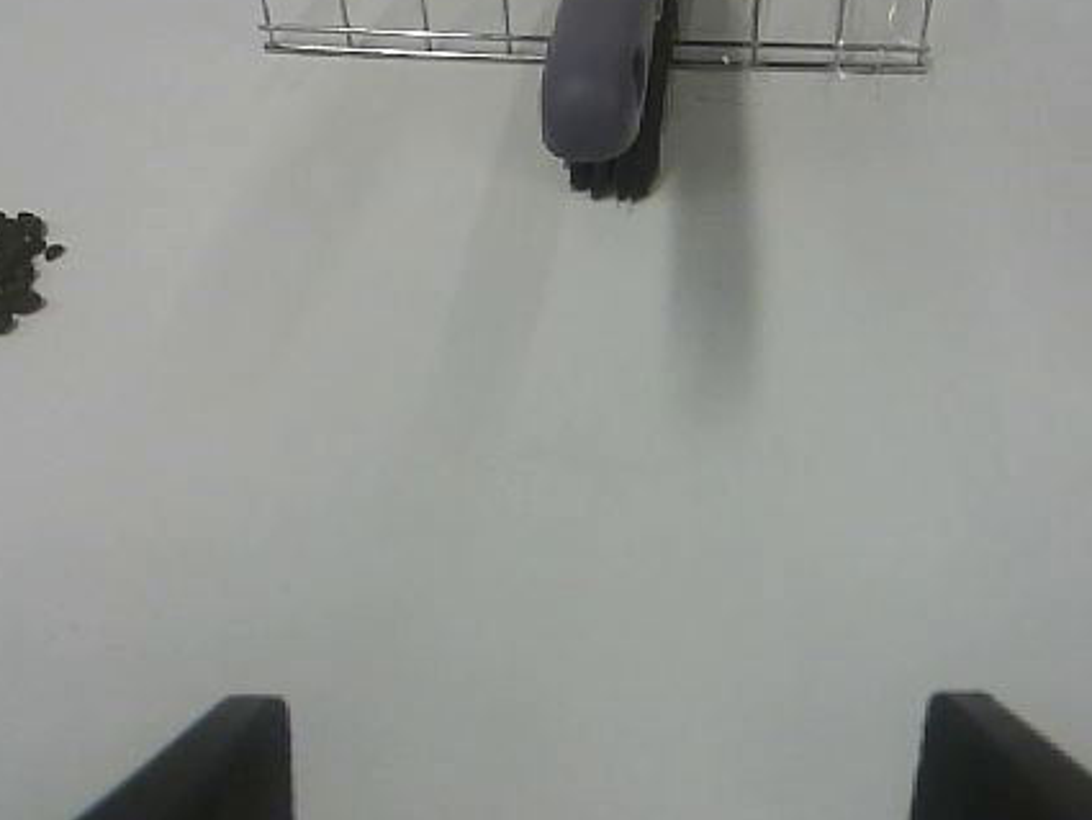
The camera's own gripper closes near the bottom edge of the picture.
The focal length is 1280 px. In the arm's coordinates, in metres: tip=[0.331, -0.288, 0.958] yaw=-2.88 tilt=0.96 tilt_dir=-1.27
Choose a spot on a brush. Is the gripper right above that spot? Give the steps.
Brush: pixel (615, 32)
Going straight down, the gripper lands: below the picture
Offset right in the picture ≈ 0.003 m
Offset up in the picture ≈ 0.252 m
Picture right, in the arm's axes = (cos(yaw), sin(yaw)) = (cos(-2.88), sin(-2.88)) = (-0.966, -0.259)
Picture up, in the arm's axes = (-sin(yaw), cos(yaw)) = (0.259, -0.966)
Move = offset right * picture right + offset up * picture up = 0.003 * (-0.966, -0.259) + 0.252 * (0.259, -0.966) = (0.062, -0.244) m
Target = tip + move = (0.331, -0.288) + (0.062, -0.244) = (0.393, -0.532) m
Distance to move = sqrt(0.062^2 + (-0.244)^2) = 0.252 m
Lined up (within 0.02 m)? 0.252 >= 0.02, so no
